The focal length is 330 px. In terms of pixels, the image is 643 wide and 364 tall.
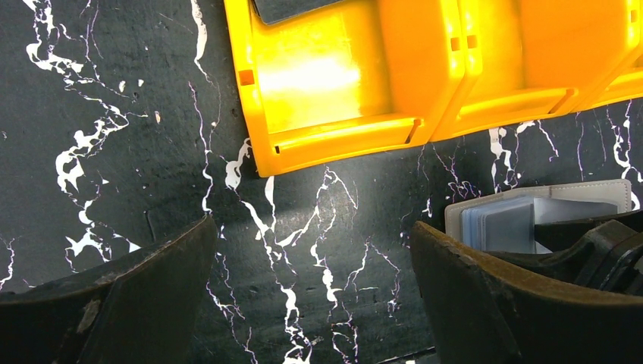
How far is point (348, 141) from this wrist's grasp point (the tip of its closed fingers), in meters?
0.077

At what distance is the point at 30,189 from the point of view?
212 millimetres

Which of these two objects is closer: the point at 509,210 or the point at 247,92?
the point at 247,92

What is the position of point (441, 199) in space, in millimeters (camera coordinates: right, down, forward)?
(106, 12, 275)

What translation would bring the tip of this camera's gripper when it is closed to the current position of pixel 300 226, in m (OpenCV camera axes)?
(-0.009, 0.014, 0.104)

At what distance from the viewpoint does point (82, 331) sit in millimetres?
65

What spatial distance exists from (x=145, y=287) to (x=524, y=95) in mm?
249

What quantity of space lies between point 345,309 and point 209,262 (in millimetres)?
164

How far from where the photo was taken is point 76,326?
0.208 feet

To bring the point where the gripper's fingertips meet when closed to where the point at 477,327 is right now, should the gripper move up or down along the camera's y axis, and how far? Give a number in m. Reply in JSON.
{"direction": "down", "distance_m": 0.020}

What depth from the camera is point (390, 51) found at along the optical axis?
0.234 metres

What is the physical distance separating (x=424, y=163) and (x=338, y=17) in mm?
129

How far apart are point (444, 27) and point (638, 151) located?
282 mm

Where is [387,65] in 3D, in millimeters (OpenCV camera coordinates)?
(53, -88, 241)

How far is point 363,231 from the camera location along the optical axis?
0.265m

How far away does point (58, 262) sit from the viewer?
0.222 m

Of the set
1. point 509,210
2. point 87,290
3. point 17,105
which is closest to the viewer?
point 87,290

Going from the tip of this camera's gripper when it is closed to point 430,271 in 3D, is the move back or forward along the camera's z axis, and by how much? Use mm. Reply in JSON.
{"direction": "back", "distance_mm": 28}

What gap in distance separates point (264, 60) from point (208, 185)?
0.317ft

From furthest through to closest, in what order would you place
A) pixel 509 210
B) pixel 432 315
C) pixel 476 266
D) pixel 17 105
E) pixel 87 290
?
pixel 509 210, pixel 17 105, pixel 432 315, pixel 476 266, pixel 87 290

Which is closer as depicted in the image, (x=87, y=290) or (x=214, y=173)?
(x=87, y=290)

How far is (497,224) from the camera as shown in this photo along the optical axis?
0.271 metres

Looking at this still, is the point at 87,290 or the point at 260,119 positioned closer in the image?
the point at 87,290

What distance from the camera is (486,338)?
0.271 feet

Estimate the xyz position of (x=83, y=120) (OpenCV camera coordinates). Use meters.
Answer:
(-0.153, -0.042, 0.212)

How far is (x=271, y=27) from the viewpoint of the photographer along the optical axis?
0.738ft

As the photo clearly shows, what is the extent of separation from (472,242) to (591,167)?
5.77 inches
